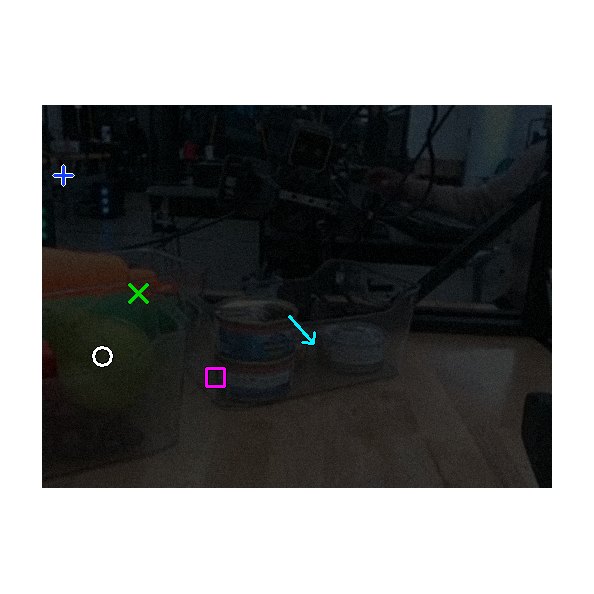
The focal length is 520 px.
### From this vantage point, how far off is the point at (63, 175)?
4.809 m

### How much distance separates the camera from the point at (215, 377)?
0.532 m

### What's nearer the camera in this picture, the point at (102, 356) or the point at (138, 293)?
the point at (102, 356)

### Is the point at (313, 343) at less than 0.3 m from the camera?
no

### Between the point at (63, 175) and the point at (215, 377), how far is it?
4.858 m

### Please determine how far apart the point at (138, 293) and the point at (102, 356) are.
0.202 m

